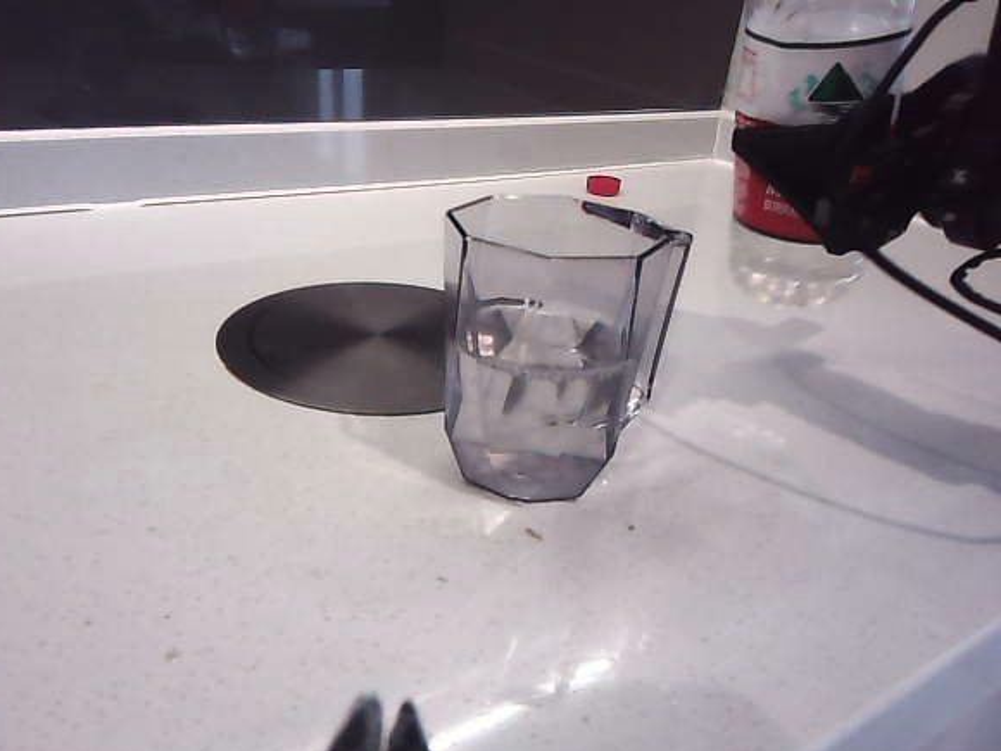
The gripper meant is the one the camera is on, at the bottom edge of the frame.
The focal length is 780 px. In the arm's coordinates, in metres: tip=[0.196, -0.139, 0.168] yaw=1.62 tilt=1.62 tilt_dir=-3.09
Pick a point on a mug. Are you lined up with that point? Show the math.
Mug: pixel (561, 346)
Going straight down, the gripper lands: below the image
Error right in the image ≈ 0.043 m
Error up in the image ≈ 0.186 m
Image right, in the arm's axes = (cos(yaw), sin(yaw)) = (cos(1.62), sin(1.62)) = (-0.049, 0.999)
Image up, in the arm's axes = (-sin(yaw), cos(yaw)) = (-0.999, -0.049)
Move = error right × image right + error up × image up = 0.043 × (-0.049, 0.999) + 0.186 × (-0.999, -0.049) = (-0.188, 0.034) m
Target = tip + move = (0.196, -0.139) + (-0.188, 0.034) = (0.008, -0.105) m
Distance to move = √((-0.188)² + 0.034²) = 0.191 m
Lined up (within 0.02 m)? 0.191 ≥ 0.02, so no
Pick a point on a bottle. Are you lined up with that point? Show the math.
Bottle: pixel (779, 204)
Going straight down, the gripper lands: below the image
Error right in the image ≈ 0.155 m
Error up in the image ≈ 0.307 m
Image right, in the arm's axes = (cos(yaw), sin(yaw)) = (cos(1.62), sin(1.62)) = (-0.049, 0.999)
Image up, in the arm's axes = (-sin(yaw), cos(yaw)) = (-0.999, -0.049)
Move = error right × image right + error up × image up = 0.155 × (-0.049, 0.999) + 0.307 × (-0.999, -0.049) = (-0.314, 0.140) m
Target = tip + move = (0.196, -0.139) + (-0.314, 0.140) = (-0.118, 0.001) m
Distance to move = √((-0.314)² + 0.140²) = 0.344 m
Lined up (within 0.02 m)? 0.344 ≥ 0.02, so no
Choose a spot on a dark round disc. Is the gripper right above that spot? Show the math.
Dark round disc: pixel (337, 346)
Going straight down, the gripper lands: below the image
Error right in the image ≈ -0.056 m
Error up in the image ≈ 0.319 m
Image right, in the arm's axes = (cos(yaw), sin(yaw)) = (cos(1.62), sin(1.62)) = (-0.049, 0.999)
Image up, in the arm's axes = (-sin(yaw), cos(yaw)) = (-0.999, -0.049)
Move = error right × image right + error up × image up = -0.056 × (-0.049, 0.999) + 0.319 × (-0.999, -0.049) = (-0.316, -0.072) m
Target = tip + move = (0.196, -0.139) + (-0.316, -0.072) = (-0.120, -0.211) m
Distance to move = √((-0.316)² + (-0.072)²) = 0.324 m
Lined up (within 0.02 m)? 0.324 ≥ 0.02, so no
